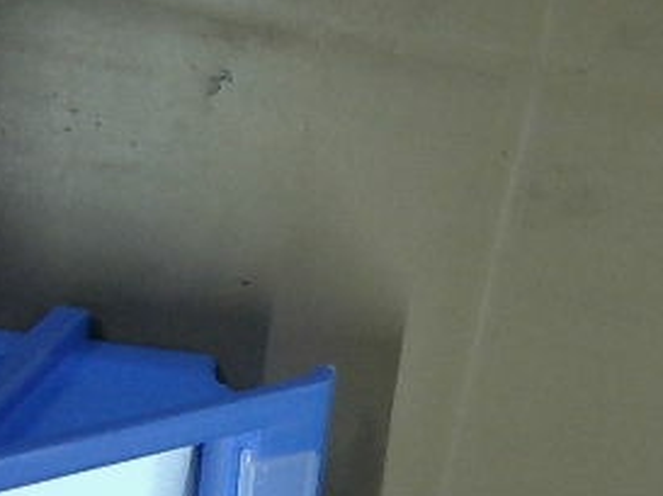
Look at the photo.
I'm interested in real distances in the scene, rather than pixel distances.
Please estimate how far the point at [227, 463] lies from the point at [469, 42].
181 mm

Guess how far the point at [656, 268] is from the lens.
450 mm

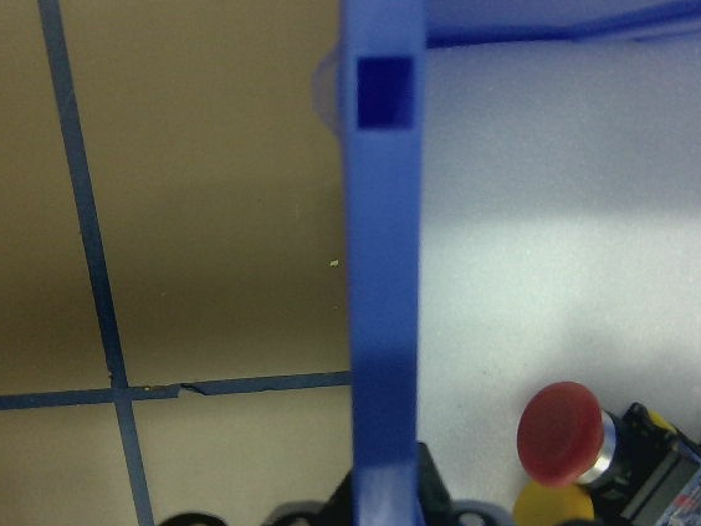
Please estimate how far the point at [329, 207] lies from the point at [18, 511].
288 mm

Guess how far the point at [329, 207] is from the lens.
329 mm

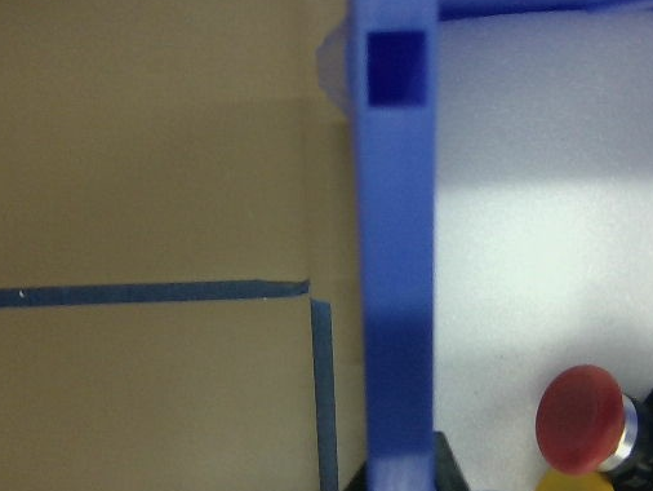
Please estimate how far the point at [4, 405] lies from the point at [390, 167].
299 mm

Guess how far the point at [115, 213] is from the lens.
286 mm

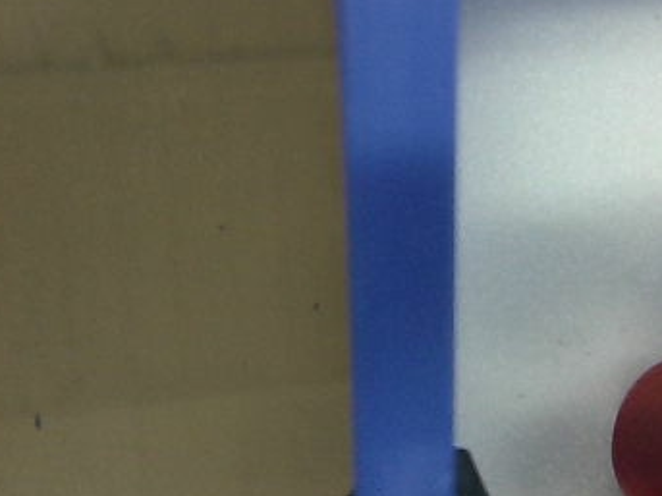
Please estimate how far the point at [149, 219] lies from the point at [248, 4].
84 mm

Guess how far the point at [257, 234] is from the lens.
328 mm

